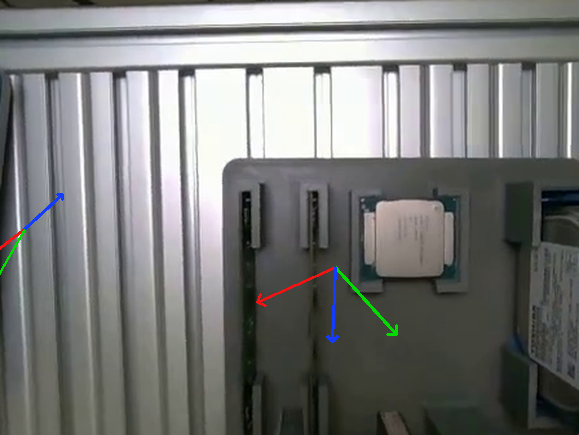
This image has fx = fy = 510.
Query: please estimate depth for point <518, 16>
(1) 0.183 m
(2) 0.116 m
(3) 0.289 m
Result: 3
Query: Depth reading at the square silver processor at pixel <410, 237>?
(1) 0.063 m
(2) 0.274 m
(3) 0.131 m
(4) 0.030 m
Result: 2
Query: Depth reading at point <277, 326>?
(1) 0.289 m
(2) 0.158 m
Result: 1
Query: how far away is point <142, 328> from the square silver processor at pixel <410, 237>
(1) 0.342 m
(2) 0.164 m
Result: 2
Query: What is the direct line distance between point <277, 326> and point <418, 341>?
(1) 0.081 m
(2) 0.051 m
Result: 1
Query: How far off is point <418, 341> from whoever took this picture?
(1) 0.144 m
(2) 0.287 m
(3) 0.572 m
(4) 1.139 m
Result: 2
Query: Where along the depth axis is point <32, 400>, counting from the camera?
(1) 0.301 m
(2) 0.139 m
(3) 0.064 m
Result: 1
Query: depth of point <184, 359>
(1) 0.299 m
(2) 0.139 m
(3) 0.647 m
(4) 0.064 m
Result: 1
